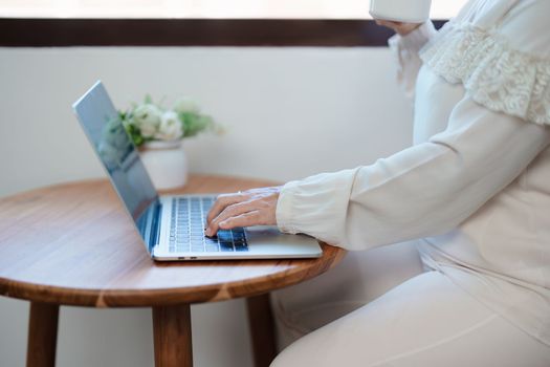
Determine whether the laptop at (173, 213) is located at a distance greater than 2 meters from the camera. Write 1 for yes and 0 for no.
0
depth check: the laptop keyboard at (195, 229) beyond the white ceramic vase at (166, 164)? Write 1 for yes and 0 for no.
0
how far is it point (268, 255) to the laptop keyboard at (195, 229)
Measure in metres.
approx. 0.14 meters
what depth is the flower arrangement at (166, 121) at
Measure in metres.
approx. 1.51 meters
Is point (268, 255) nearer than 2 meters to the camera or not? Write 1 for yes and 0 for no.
1
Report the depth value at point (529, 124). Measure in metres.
approx. 1.20 meters
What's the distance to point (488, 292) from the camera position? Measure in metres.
approx. 1.24 meters
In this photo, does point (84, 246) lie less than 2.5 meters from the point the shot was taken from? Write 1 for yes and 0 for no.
1
